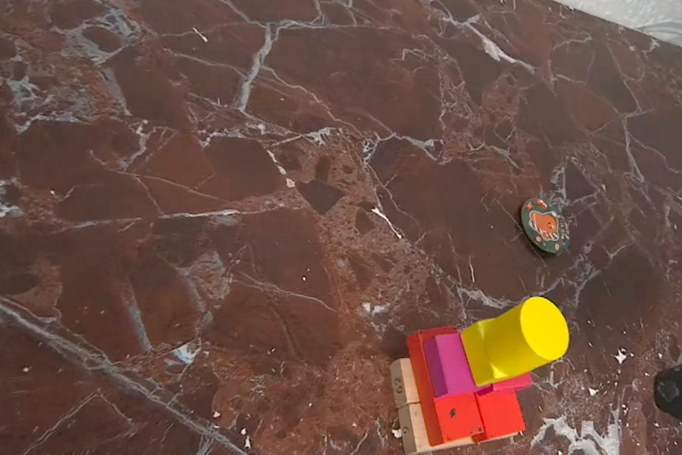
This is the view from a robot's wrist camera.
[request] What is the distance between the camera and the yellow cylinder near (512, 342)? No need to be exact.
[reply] 25 centimetres
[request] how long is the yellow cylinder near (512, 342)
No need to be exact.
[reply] 5 centimetres
